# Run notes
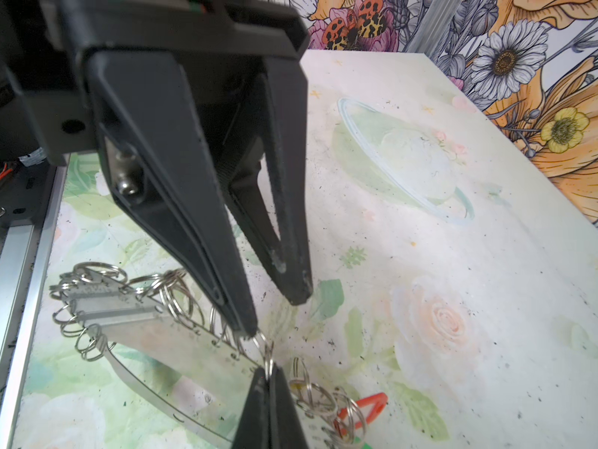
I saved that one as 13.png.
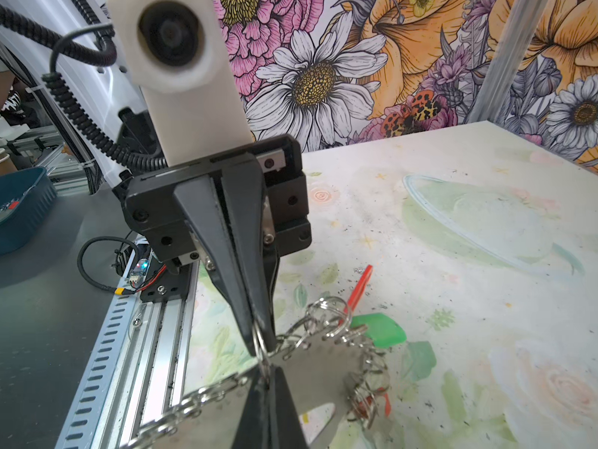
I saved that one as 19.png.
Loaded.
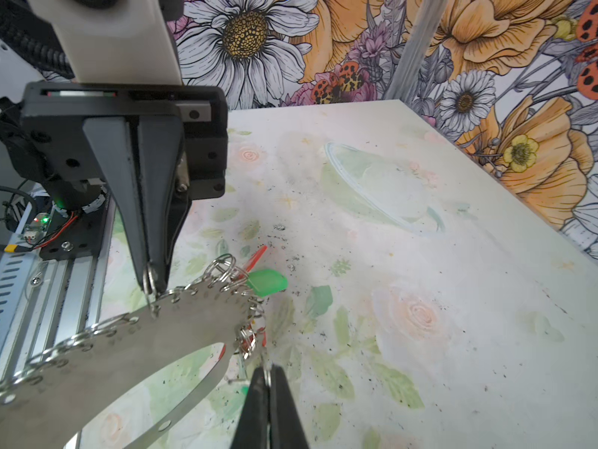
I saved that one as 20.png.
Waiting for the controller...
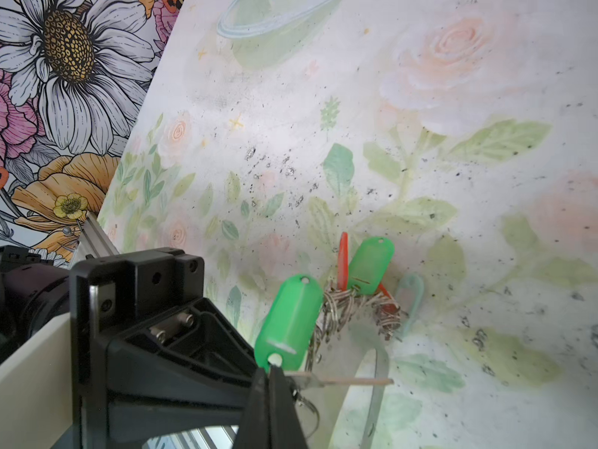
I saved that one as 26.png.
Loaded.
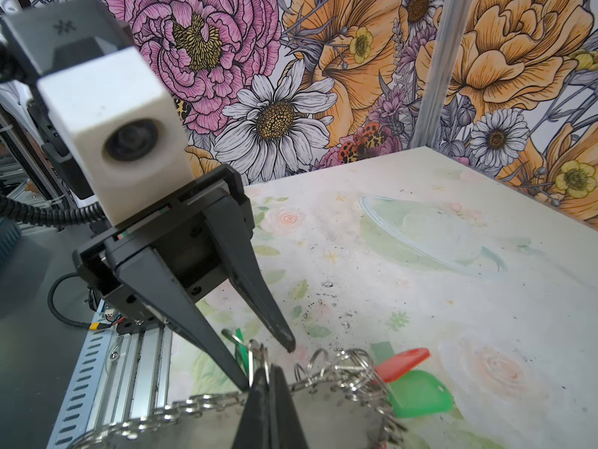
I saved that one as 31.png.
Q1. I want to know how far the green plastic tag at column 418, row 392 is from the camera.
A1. 28.7 centimeters

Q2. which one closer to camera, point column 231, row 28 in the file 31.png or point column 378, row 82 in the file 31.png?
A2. point column 231, row 28 in the file 31.png

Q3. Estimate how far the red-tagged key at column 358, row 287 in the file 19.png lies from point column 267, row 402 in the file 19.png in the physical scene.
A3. 30.1 centimeters

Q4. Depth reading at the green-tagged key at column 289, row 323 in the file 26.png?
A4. 11.4 centimeters

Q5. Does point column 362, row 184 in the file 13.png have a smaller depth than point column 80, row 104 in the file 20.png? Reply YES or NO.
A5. NO

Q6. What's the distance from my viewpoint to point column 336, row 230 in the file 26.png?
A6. 24.3 centimeters

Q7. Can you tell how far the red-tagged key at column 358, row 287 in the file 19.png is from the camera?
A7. 35.4 centimeters

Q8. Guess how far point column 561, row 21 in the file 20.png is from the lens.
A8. 49.1 centimeters

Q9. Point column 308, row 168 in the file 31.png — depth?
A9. 76.3 centimeters

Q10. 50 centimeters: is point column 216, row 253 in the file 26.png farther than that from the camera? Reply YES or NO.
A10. NO

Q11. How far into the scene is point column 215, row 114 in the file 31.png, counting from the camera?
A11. 60.7 centimeters

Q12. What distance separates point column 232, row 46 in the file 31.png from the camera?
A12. 55.4 centimeters

